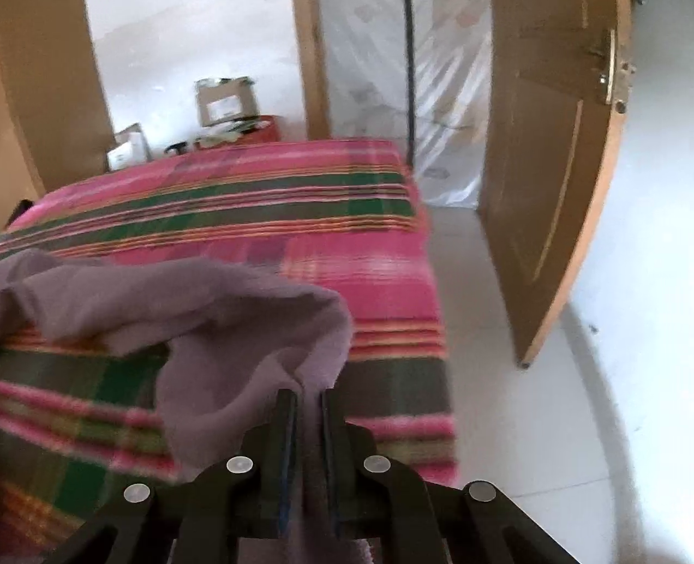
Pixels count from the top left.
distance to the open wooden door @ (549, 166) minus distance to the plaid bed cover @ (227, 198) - 0.465 m
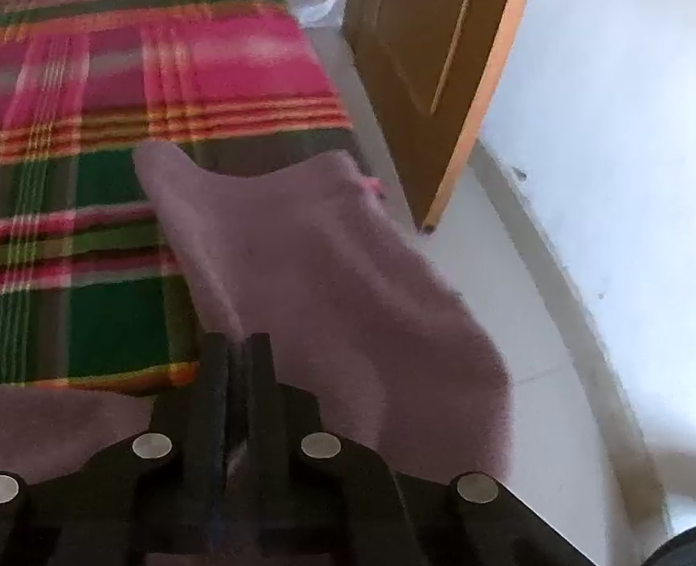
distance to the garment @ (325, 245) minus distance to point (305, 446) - 0.097 m
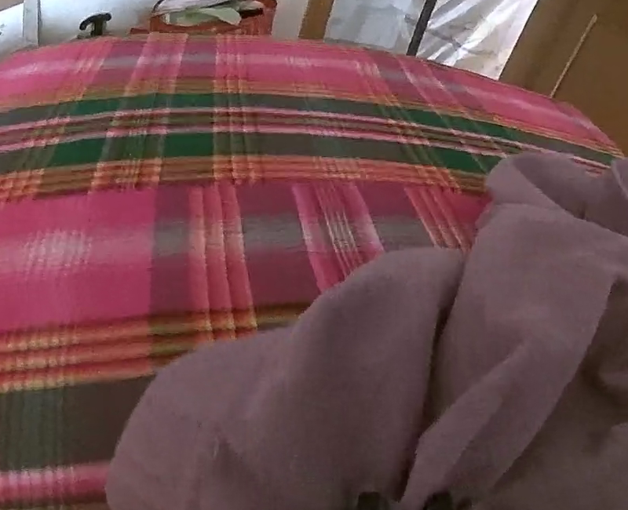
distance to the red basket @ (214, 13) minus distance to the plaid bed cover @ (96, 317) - 0.825 m
